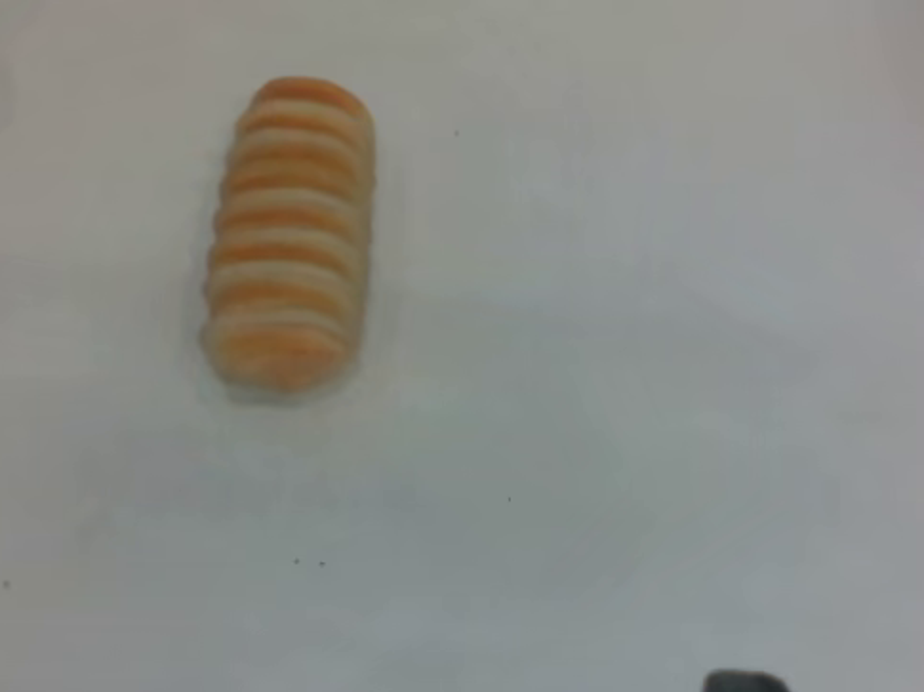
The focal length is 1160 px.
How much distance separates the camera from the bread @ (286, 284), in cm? Somewhere near 45 centimetres.
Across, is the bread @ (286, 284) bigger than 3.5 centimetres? yep
